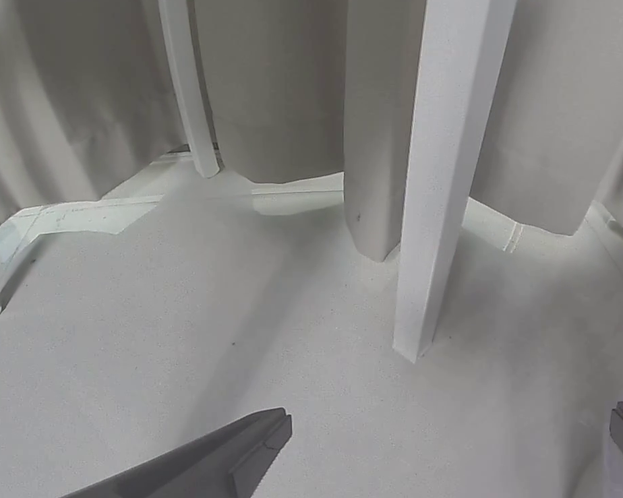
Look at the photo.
Point x=506, y=257 and point x=212, y=410 differ in depth, and the closer of them is point x=212, y=410.
Point x=406, y=213 lies at a distance from point x=212, y=410 of about 232 mm.
Of point x=550, y=201 and point x=551, y=422, the more distant from the viewpoint is point x=550, y=201.
The distance of point x=550, y=201 from point x=506, y=257 is about 82 mm.
Relative to the camera, point x=197, y=15 sits at a depth of 333 mm.
As the crow flies, point x=197, y=15 to point x=551, y=422 is 513 mm.
